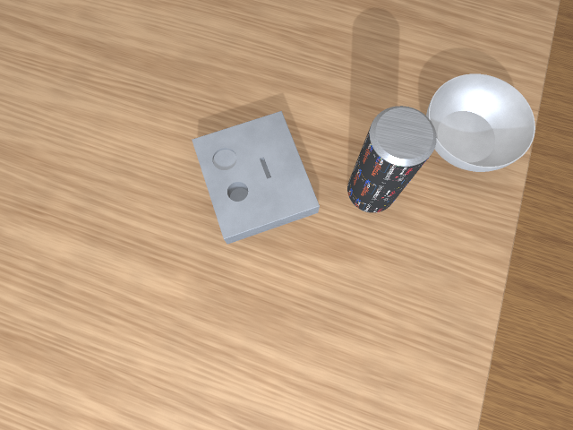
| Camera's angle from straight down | 16° |
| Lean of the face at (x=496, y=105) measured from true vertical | 38° |
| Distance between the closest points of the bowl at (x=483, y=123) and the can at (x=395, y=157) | 5 cm |
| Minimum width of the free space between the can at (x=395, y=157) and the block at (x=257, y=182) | 4 cm |
